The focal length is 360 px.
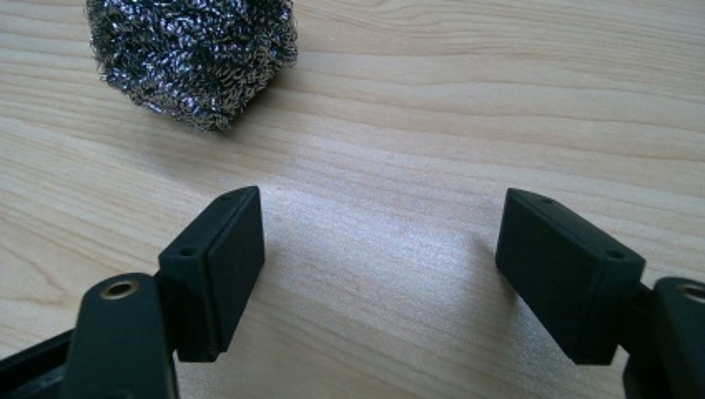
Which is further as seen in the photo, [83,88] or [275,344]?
[83,88]

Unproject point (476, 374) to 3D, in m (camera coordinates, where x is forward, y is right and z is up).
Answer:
(0.090, 0.031, -0.044)

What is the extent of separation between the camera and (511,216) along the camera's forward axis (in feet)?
0.280

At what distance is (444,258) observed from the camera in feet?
0.344

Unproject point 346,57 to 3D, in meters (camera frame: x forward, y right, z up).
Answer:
(0.144, -0.002, 0.057)

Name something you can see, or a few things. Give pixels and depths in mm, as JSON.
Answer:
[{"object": "scourer", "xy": [192, 54], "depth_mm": 97}]

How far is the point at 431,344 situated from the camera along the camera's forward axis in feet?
0.306

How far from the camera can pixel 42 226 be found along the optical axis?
108 mm

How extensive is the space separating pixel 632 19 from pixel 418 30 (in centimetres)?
9.5

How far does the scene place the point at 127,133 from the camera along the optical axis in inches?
4.94

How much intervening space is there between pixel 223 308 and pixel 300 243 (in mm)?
41

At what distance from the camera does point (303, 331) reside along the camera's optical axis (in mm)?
95

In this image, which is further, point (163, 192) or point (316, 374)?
point (163, 192)

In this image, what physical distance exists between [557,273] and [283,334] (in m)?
0.066

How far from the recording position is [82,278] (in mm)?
101

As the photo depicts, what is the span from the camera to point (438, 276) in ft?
0.335

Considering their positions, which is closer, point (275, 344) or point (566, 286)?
point (566, 286)

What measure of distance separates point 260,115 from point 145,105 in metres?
0.036
